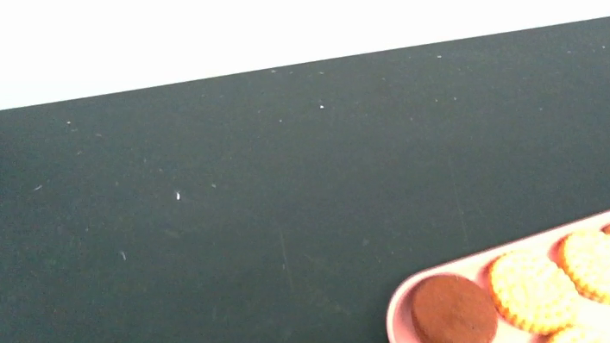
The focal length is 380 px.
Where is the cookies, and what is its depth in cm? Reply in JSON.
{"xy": [531, 290], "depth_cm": 21.3}
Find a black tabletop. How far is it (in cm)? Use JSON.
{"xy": [243, 233], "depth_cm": 26.9}
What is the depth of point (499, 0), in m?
0.487
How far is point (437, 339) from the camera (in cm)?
18.9
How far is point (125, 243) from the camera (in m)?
0.265
